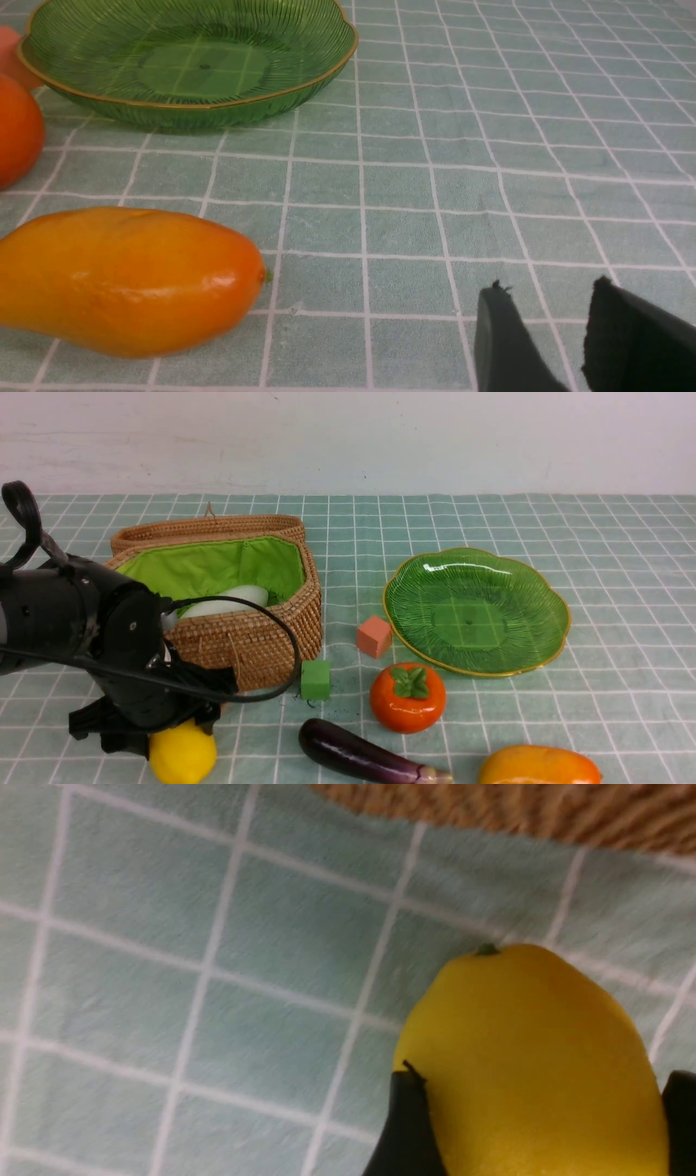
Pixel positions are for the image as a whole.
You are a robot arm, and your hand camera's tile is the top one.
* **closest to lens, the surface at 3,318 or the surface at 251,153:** the surface at 3,318
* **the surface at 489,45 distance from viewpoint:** 49 cm
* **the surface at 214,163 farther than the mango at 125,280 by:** 13 cm
